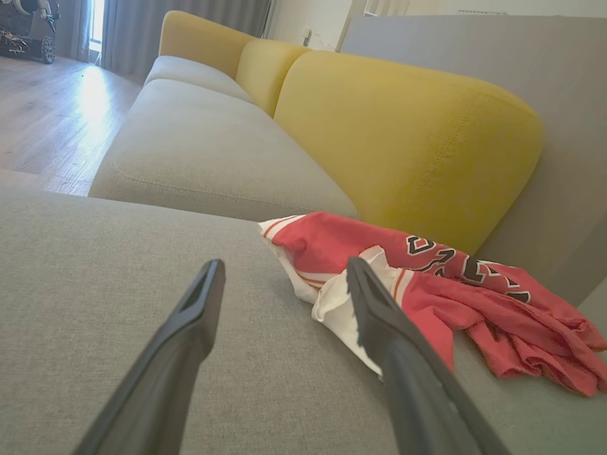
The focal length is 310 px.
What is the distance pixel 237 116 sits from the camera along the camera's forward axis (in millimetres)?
1059

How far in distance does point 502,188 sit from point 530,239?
146mm

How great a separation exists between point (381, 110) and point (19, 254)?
78.3cm

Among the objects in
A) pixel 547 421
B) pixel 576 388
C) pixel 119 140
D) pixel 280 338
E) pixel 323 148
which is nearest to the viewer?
pixel 280 338

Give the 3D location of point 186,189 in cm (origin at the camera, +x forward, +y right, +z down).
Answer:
(54.0, -20.8, -6.7)

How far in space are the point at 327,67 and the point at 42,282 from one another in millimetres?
1163

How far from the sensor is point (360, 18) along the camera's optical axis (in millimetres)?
1602

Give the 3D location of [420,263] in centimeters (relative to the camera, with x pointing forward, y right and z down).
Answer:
(33.9, 12.5, 3.9)

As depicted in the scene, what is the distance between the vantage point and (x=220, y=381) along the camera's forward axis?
198mm

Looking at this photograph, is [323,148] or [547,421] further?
[323,148]

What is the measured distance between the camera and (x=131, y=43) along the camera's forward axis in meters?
2.92

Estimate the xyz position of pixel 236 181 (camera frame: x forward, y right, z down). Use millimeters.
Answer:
(600, -130, -89)

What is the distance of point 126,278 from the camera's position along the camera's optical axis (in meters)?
0.25

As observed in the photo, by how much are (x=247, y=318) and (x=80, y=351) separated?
119 mm

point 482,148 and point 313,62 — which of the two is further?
point 313,62

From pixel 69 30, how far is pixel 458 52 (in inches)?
130.54

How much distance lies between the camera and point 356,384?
235 mm

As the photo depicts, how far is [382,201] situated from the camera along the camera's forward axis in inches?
29.27

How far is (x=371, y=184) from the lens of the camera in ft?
2.57

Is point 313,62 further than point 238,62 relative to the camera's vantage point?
No

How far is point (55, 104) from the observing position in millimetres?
1630

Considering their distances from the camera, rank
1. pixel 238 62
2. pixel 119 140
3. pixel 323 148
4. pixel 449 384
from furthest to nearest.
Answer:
pixel 238 62 > pixel 323 148 > pixel 119 140 > pixel 449 384

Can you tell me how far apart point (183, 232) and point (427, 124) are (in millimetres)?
557
